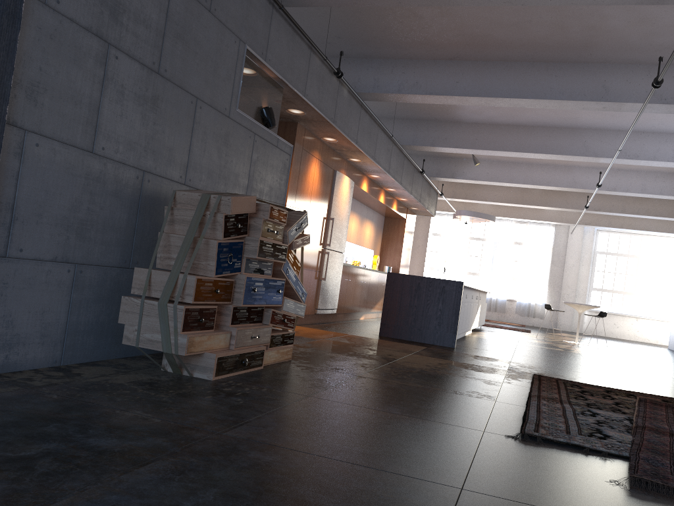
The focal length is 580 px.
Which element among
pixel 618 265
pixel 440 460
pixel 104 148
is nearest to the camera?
pixel 440 460

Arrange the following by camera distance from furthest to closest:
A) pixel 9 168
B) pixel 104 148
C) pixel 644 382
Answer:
pixel 644 382 > pixel 104 148 > pixel 9 168

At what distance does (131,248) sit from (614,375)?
6.24 m

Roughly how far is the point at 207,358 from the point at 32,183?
1.45 meters

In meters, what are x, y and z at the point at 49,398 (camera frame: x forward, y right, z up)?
(2.83, -1.52, -0.64)

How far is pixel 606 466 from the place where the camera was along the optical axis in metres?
2.98

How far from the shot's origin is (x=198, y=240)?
392 centimetres

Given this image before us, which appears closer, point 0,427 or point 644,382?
point 0,427

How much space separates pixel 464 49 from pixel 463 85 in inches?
20.4

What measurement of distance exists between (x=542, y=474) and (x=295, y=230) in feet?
9.29

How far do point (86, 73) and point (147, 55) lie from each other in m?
0.60

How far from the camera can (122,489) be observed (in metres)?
1.87

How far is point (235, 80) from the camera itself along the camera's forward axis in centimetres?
513

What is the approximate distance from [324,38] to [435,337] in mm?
4454

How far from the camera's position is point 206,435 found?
2575mm

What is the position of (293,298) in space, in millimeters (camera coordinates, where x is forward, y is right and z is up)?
(5245, -617, -291)

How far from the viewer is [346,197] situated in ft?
31.7

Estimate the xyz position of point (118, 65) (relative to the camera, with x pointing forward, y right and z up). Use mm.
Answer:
(3748, -1568, 1286)

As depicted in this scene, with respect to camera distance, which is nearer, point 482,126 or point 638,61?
point 638,61

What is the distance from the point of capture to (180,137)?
14.6ft

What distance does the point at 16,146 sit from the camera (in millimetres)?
3109

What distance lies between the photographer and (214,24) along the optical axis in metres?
4.72

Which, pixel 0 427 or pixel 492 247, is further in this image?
pixel 492 247
